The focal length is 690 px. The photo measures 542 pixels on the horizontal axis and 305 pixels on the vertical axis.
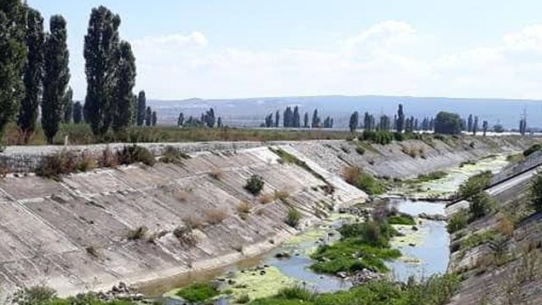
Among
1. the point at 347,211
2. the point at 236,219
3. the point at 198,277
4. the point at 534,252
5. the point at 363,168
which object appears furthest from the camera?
the point at 363,168

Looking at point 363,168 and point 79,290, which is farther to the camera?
point 363,168

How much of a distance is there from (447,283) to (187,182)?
57.2 feet

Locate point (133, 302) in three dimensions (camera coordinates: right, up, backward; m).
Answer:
(-4.14, -4.49, -20.20)

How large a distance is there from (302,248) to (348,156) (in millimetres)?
37261

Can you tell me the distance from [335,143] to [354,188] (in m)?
14.9

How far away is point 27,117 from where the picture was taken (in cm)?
4501

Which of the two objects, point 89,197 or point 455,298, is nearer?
point 455,298

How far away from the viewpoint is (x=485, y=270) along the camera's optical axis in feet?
72.0

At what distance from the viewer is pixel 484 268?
72.9 ft

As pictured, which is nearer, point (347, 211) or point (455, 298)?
point (455, 298)

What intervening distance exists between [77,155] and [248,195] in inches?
476

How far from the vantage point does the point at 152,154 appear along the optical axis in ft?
117

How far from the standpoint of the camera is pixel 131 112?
2365 inches

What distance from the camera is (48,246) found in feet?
72.8

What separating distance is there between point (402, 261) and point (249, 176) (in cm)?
1508

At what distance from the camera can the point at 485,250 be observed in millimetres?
26388

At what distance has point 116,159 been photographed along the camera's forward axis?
32206 millimetres

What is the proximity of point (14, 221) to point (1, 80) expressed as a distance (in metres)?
11.0

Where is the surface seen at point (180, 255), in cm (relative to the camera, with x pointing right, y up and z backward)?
(-353, -400, -2633)

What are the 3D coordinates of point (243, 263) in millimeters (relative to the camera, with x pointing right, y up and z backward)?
(-1142, -4558, -27857)

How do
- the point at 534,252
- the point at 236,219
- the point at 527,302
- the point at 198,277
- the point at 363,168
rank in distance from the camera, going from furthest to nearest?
1. the point at 363,168
2. the point at 236,219
3. the point at 198,277
4. the point at 534,252
5. the point at 527,302

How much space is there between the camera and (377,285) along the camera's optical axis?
2184 cm
